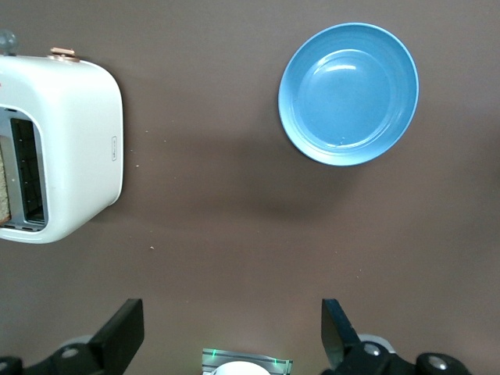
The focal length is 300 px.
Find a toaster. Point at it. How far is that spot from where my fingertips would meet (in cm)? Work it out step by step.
Where the fingertips would meet: pixel (233, 305), depth ≈ 16.4 cm
Toaster: pixel (61, 112), depth ≈ 33.4 cm
Forward = object depth - fingertip depth = 33.4 - 16.4 = 17.0 cm
Right of the fingertips ≈ -20.3 cm
Down from the fingertips ≈ -14.9 cm
Straight-line distance = sqrt(forward^2 + right^2 + down^2) = sqrt(17.0^2 + (-20.3)^2 + (-14.9)^2) = 30.4 cm
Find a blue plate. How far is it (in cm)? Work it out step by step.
Position in the image: (348, 98)
Edges: (348, 23), (348, 165)
Size in the image = 165 - 23 = 142 px
Physical size ≈ 19.7 cm
Depth = focal length * physical size / size in the image = 300 * 19.7 / 142 = 41.6 cm
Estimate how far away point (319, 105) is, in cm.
45.8
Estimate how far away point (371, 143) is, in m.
0.465
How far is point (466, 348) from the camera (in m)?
0.617
